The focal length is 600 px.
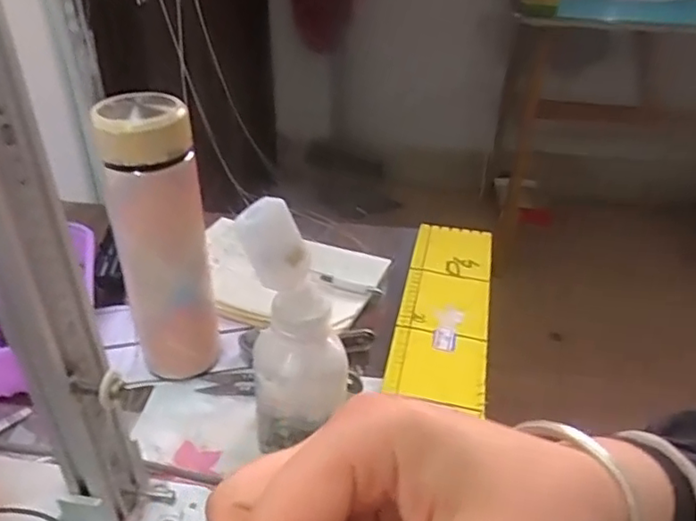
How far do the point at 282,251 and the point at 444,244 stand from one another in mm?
318

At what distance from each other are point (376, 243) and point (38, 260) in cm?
42.3

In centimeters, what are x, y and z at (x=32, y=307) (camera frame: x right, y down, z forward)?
(-14.1, 2.1, 27.0)

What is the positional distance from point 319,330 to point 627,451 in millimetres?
211

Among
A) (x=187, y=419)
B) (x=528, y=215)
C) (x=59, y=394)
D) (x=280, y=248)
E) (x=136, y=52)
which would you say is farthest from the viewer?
(x=528, y=215)

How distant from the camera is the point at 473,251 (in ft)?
2.107

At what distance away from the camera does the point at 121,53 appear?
3.479 feet

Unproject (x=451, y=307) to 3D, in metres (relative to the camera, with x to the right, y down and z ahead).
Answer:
(0.097, 0.044, 0.560)

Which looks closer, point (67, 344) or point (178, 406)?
point (67, 344)

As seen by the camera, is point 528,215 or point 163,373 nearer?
point 163,373

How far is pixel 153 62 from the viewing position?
107.0 centimetres

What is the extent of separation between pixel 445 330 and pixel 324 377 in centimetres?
17.5

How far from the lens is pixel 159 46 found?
104.8 centimetres

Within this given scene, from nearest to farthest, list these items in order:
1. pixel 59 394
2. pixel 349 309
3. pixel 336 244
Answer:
pixel 59 394 → pixel 349 309 → pixel 336 244

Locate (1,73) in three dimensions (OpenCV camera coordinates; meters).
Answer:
(-0.133, -0.072, 0.231)

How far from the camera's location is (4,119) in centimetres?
23.4

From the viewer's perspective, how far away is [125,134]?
373 mm

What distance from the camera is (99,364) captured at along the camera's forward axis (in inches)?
12.59

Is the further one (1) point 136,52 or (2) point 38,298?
(1) point 136,52

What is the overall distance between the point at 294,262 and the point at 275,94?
164.6 centimetres

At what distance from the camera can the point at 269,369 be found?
0.399 metres

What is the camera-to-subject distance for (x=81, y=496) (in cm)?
34.0

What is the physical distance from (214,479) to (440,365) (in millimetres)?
199
